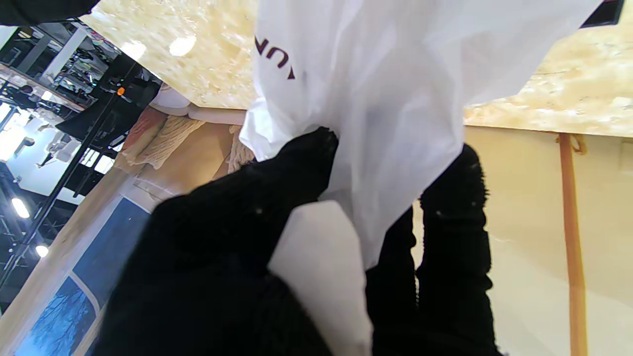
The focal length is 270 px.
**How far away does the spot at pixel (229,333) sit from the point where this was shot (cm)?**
Estimated at 5.0 centimeters.

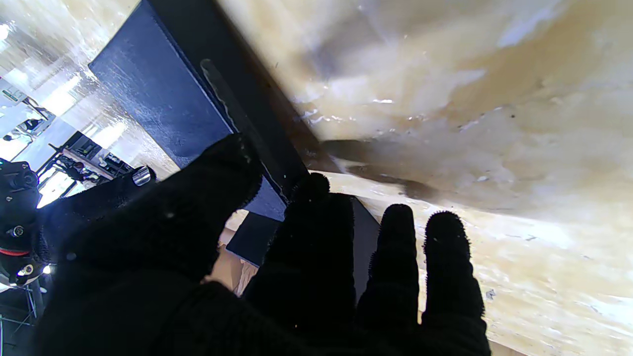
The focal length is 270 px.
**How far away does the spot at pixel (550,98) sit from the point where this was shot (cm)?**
Estimated at 8.1 centimeters.

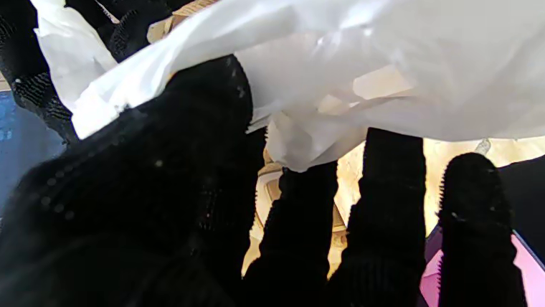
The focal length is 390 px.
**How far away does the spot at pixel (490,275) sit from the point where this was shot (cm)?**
Estimated at 10.9 centimeters.

